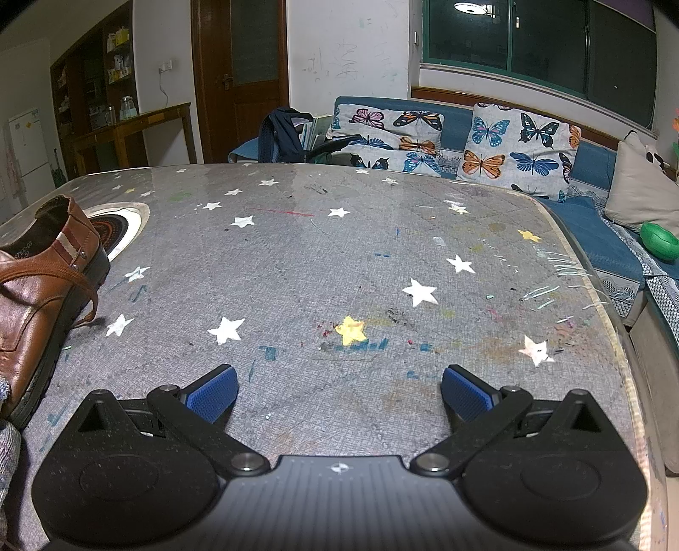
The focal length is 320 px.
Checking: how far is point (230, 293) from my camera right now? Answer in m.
0.225 m.

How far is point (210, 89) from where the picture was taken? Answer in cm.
201.1 cm.

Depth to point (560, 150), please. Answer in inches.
47.4 in.

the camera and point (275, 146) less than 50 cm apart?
Nope.

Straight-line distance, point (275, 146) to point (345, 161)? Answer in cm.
36.8 cm.

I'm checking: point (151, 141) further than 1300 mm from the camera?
Yep.

